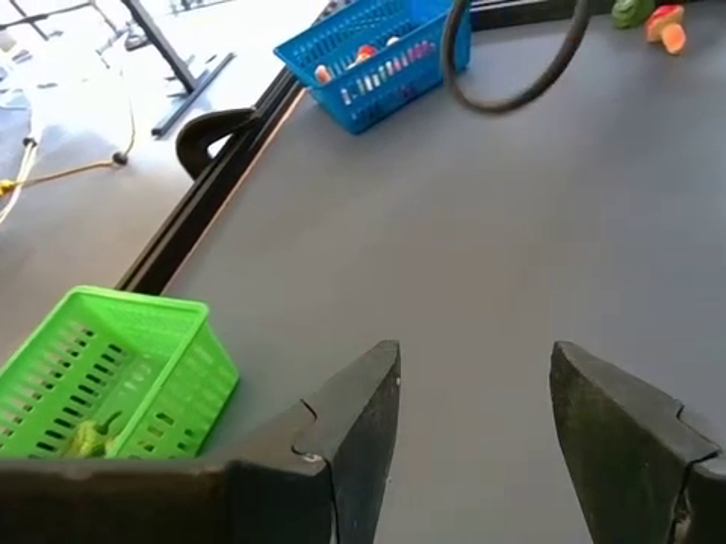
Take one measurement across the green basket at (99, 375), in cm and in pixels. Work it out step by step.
Real size ≈ 12.3 cm
Edge pixels: (1, 371), (237, 373)
Size in pixels = √((237 − 1)² + (373 − 371)²) = 236 px
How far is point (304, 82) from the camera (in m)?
0.404
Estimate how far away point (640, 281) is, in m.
0.255
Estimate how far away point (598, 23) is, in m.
0.419
